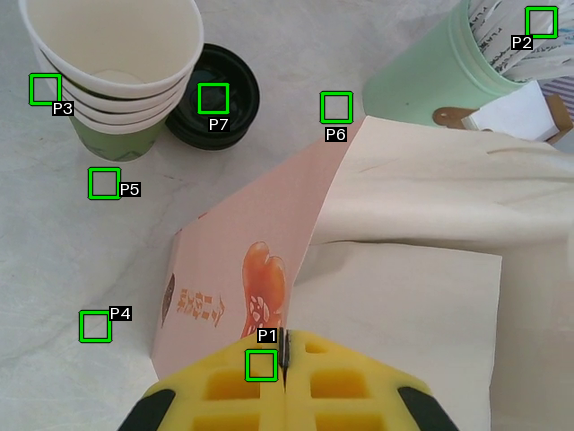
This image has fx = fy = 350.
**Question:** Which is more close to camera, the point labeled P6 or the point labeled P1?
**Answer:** the point labeled P1

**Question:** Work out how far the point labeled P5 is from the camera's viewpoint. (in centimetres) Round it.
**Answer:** approximately 31 cm

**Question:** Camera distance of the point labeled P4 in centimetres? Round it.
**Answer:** approximately 28 cm

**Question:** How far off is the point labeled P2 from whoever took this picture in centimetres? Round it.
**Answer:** approximately 28 cm

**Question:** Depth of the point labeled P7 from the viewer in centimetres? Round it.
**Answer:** approximately 33 cm

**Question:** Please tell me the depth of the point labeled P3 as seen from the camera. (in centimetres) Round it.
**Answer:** approximately 30 cm

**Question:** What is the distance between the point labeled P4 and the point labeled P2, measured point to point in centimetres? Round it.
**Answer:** approximately 43 cm

